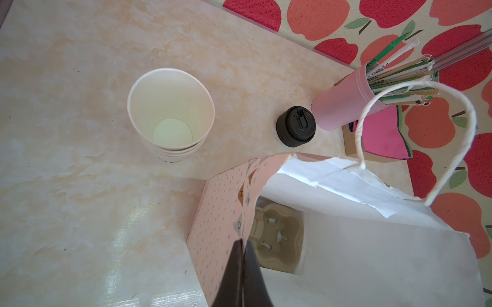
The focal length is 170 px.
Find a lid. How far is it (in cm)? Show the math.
Pixel: (299, 118)
Endpoints: (300, 106), (300, 141)
Apparent span = 141 - 106 = 35 px
Real span ≈ 8.1 cm
Distance from the camera = focal length · real span / apparent span = 170 · 8.1 / 35 = 39.3 cm
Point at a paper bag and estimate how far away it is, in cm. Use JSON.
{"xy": [403, 272], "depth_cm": 18.9}
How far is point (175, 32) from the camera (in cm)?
38.4
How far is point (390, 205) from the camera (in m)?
0.161
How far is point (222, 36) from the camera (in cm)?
43.4
